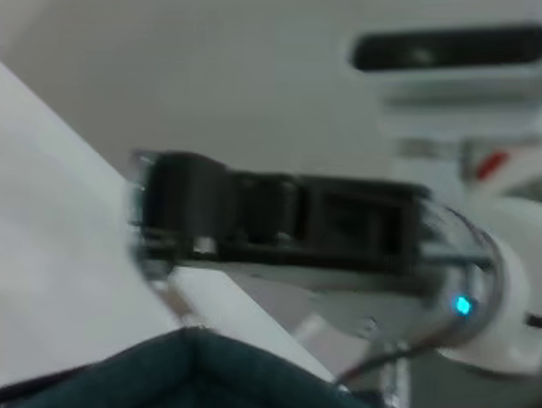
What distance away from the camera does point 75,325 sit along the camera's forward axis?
0.578 metres

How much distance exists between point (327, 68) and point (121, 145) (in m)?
0.338

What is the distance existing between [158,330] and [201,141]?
0.973 meters

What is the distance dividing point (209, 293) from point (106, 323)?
145 millimetres

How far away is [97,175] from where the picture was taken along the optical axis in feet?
2.404

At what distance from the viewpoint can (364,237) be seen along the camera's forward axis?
352mm

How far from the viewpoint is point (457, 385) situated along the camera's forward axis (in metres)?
0.871

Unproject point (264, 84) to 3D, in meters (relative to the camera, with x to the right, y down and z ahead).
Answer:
(-0.010, -0.182, 1.564)

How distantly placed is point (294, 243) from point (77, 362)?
0.800ft

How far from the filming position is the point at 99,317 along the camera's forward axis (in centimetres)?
60.3

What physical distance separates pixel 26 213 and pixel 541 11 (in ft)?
3.616

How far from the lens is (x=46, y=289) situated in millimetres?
582

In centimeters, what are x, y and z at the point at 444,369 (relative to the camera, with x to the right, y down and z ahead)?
(14.6, 14.0, 87.7)

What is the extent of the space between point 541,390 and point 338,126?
2.645 feet

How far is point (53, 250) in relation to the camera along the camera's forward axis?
61.7 cm

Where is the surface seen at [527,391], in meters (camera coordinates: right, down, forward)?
(0.207, 0.152, 0.846)

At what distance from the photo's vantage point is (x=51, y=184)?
0.675 m

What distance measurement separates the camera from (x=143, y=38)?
60.26 inches
